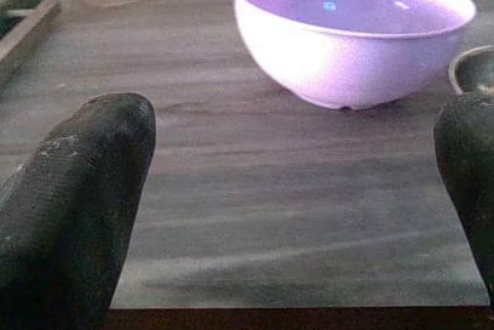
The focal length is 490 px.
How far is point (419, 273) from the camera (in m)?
0.178
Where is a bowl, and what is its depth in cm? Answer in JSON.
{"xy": [352, 35], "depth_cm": 21.5}
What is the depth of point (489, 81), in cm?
28.0
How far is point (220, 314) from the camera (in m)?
0.162
